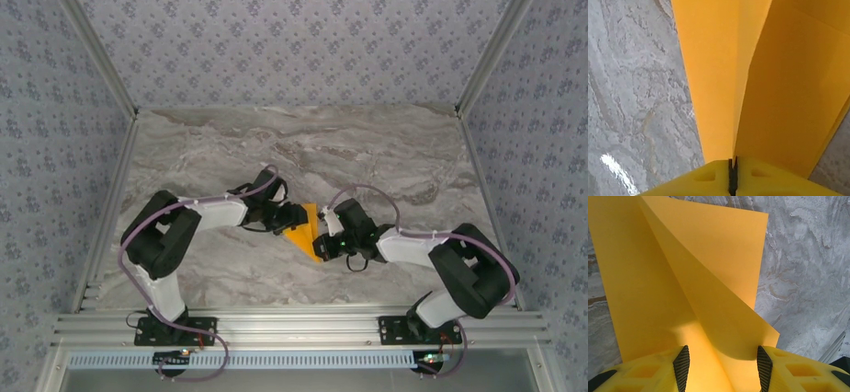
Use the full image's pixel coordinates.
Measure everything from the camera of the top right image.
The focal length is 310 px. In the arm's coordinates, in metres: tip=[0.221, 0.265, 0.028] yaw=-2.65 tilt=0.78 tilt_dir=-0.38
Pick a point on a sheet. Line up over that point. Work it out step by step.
Sheet: pixel (809, 72)
Going straight down, the gripper lands at: (757, 164)
Gap right in the image ≈ 0.021 m
Gap up in the image ≈ 0.031 m
Image right, in the arm's axes = (cos(yaw), sin(yaw)) = (cos(-2.65), sin(-2.65)) = (-0.882, -0.472)
Image up, in the arm's axes = (-sin(yaw), cos(yaw)) = (0.472, -0.882)
Move = gap right × image right + gap up × image up = 0.021 × (-0.882, -0.472) + 0.031 × (0.472, -0.882) = (-0.004, -0.037) m
Target = tip + move = (0.221, 0.265) + (-0.004, -0.037) = (0.217, 0.228) m
Distance to move = √((-0.004)² + (-0.037)²) = 0.037 m
Lined up before moving (within 0.02 m)? 0.037 ≥ 0.02, so no
